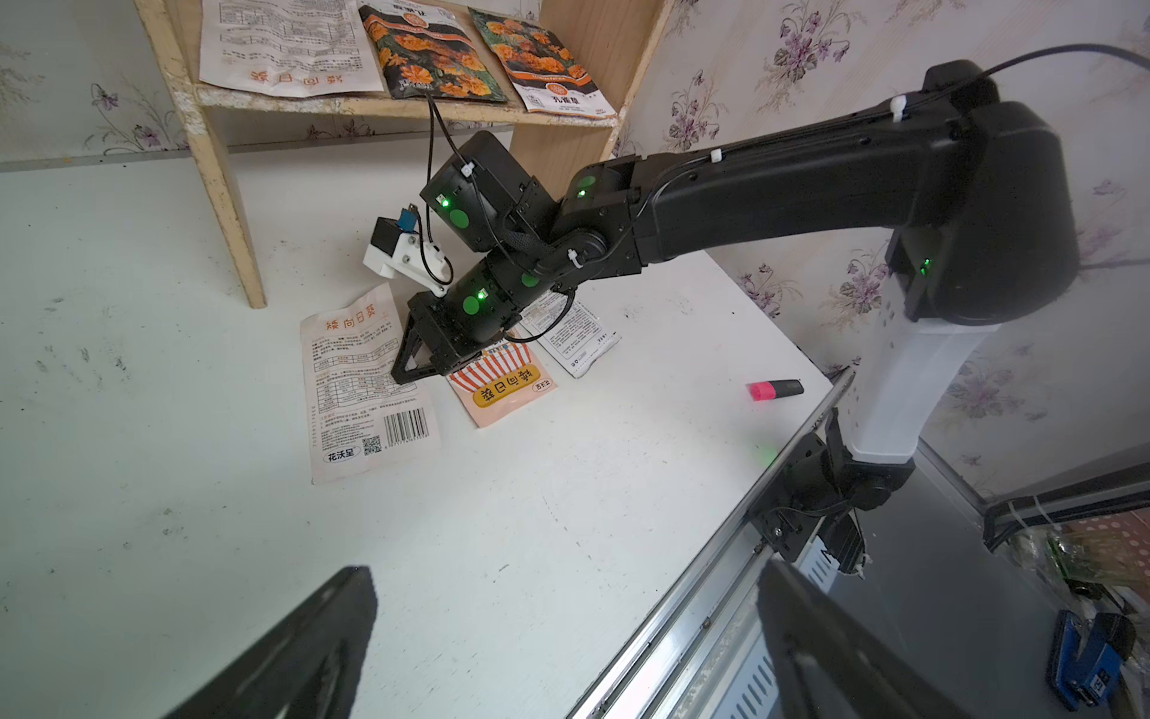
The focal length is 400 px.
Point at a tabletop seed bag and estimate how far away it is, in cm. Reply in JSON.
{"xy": [360, 385], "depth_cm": 41.5}
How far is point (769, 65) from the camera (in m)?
0.692
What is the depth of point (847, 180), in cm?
22.6
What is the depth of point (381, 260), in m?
0.363
